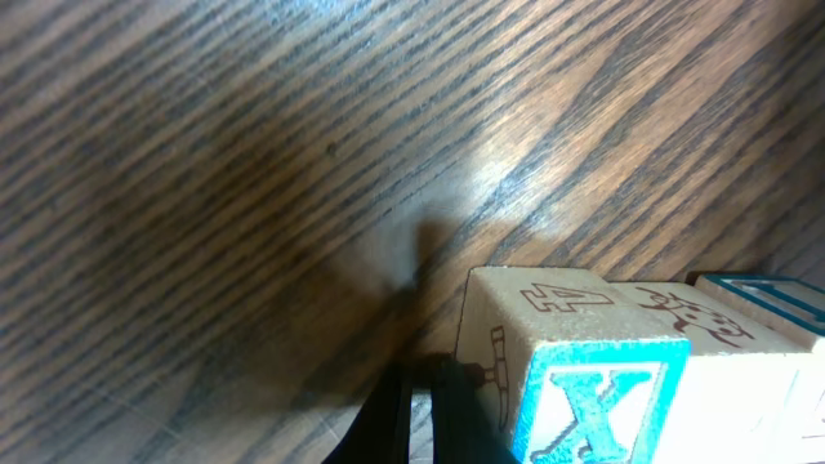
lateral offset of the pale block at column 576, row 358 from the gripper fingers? right: 0.027 meters
